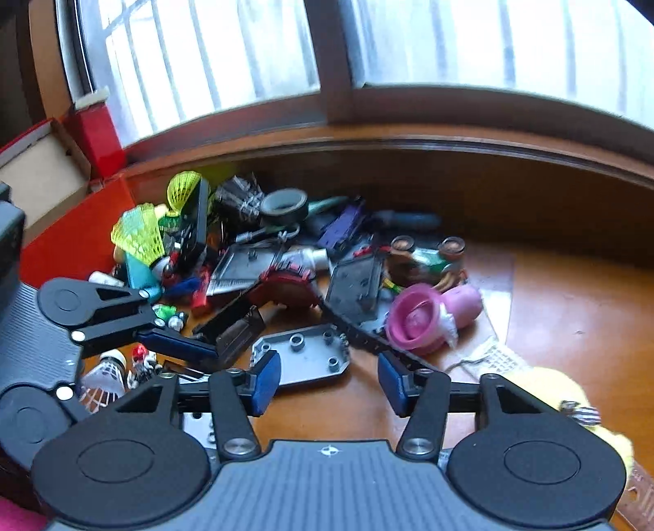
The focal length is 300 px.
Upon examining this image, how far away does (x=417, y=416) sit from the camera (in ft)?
0.231

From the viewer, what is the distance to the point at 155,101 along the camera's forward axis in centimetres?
57.8

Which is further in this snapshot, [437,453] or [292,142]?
[292,142]

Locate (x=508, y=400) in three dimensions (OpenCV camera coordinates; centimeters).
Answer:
(5.2, 3.4, 7.4)

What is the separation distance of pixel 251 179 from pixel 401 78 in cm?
31.2

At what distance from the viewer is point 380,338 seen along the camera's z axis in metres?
0.161

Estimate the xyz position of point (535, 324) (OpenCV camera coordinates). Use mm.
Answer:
(157, 30, 194)

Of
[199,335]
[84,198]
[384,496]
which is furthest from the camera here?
[84,198]

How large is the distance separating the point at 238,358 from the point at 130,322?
0.088 m

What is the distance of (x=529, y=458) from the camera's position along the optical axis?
0.139 feet

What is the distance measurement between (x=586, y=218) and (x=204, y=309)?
395 mm

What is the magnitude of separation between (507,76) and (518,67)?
29 mm

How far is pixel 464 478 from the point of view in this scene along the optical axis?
0.041m

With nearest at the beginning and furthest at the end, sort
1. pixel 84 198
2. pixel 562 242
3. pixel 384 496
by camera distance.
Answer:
1. pixel 384 496
2. pixel 562 242
3. pixel 84 198

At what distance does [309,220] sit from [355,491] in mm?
292

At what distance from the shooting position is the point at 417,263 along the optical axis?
0.230m

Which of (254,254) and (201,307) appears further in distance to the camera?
(254,254)

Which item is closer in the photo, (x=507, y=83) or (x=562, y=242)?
(x=562, y=242)

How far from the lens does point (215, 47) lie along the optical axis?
1.491 feet

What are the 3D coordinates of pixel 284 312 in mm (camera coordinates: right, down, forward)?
(-39, 23, 253)

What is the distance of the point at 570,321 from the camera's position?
187mm

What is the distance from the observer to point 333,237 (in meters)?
0.292

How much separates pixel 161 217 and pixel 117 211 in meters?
0.097
